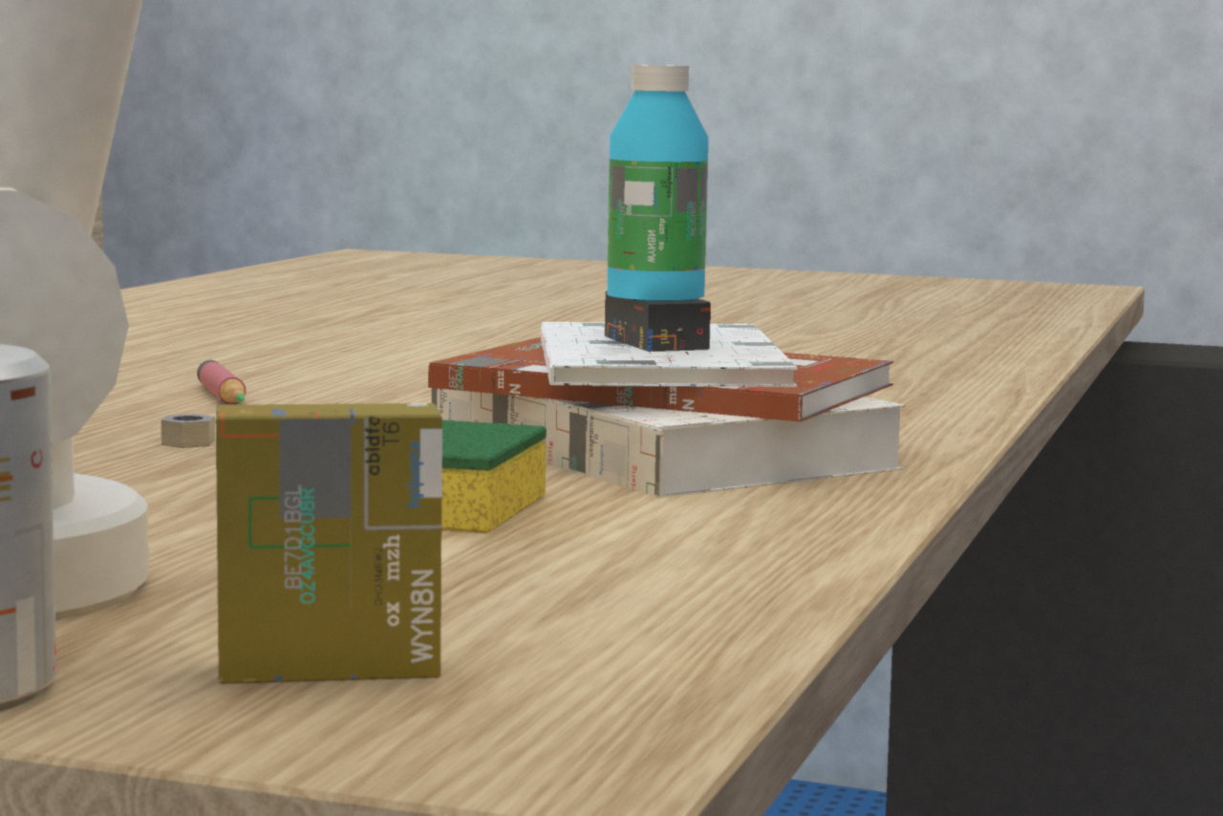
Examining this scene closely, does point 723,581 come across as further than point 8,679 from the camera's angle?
Yes

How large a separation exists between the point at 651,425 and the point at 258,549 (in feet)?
1.176

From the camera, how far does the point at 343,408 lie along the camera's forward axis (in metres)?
0.732

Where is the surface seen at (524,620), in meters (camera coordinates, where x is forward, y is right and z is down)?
(0.814, -0.032, 0.079)

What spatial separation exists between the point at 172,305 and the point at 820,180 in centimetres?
164.8

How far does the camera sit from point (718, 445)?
1064mm

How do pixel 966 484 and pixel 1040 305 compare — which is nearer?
pixel 966 484

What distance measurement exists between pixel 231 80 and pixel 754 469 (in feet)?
8.869

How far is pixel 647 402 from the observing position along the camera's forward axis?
3.610 ft

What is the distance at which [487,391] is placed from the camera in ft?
3.737

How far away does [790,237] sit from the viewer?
3.314 meters

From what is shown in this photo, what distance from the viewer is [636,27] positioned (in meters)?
3.357

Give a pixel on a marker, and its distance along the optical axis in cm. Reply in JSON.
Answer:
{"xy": [222, 382], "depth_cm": 129.5}

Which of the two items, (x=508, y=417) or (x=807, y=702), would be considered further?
(x=508, y=417)

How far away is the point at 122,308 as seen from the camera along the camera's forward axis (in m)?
0.800

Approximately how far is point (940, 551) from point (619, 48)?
245.4 centimetres

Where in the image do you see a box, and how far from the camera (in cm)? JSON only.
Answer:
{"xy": [329, 542], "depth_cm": 72.3}

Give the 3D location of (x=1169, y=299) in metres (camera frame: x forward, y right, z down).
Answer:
(3.123, 0.795, -0.155)

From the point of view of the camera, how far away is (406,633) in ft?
2.402
